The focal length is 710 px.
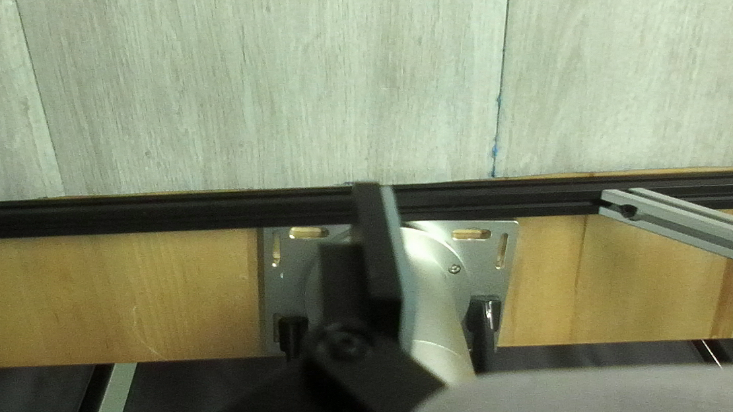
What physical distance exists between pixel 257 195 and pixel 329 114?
0.261ft

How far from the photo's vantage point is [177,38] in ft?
1.479

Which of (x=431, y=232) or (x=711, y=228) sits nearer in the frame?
(x=711, y=228)

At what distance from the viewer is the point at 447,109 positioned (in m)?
0.488

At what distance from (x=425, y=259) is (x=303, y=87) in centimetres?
14.3

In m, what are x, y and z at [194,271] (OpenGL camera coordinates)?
(-0.133, -0.051, -0.540)

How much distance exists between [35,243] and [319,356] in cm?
48.2

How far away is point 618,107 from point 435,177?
0.129 m

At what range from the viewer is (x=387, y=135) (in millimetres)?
494

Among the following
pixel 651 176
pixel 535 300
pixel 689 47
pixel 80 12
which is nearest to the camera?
pixel 80 12

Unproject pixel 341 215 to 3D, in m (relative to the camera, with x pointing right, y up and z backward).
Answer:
(-0.019, -0.007, -0.522)

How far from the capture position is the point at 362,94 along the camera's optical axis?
47.8cm

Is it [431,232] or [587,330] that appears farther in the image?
[587,330]

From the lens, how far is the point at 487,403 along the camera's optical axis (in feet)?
0.261

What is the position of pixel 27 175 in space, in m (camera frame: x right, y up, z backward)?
(-0.241, 0.022, -0.489)

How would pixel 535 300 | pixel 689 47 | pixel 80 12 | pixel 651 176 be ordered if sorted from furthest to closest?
pixel 535 300, pixel 651 176, pixel 689 47, pixel 80 12

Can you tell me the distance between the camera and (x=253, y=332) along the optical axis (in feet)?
1.875

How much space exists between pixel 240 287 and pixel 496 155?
0.710 ft

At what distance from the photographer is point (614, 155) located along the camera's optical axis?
513 mm

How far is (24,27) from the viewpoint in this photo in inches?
17.30

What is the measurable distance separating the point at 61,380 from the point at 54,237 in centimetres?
31.6

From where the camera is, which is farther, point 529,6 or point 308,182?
point 308,182

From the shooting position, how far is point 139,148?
0.485 meters
